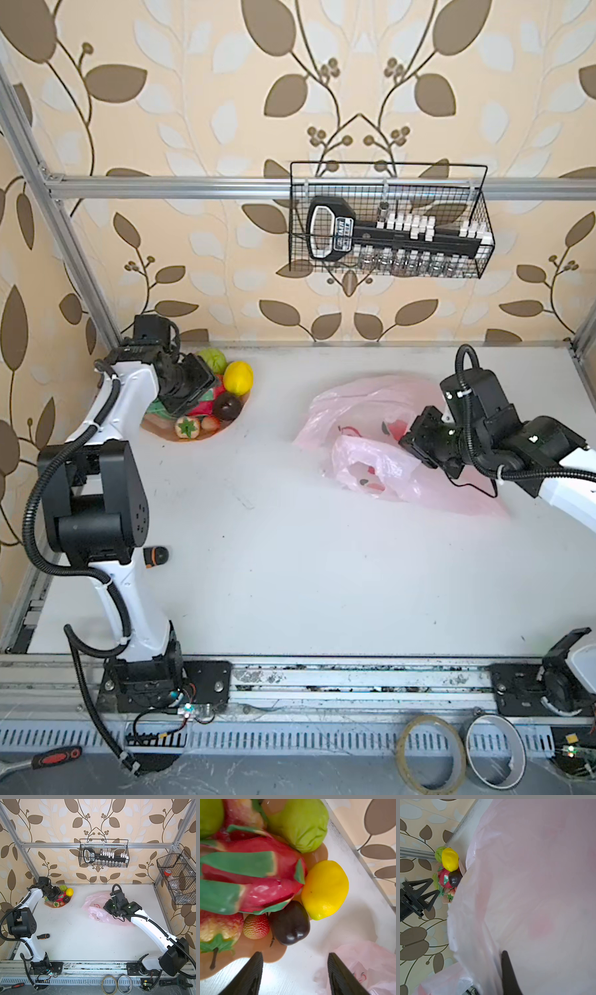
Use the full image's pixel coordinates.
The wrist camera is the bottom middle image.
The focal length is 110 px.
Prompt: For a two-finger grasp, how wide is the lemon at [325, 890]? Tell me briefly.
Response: The breadth of the lemon at [325, 890] is about 0.071 m.

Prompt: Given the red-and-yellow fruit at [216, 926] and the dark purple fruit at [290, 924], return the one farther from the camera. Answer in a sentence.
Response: Comparing the dark purple fruit at [290, 924] and the red-and-yellow fruit at [216, 926], the more distant object is the dark purple fruit.

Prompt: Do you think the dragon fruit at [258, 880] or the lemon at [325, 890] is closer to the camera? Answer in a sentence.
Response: Of the dragon fruit at [258, 880] and the lemon at [325, 890], the shallower in depth is the dragon fruit.

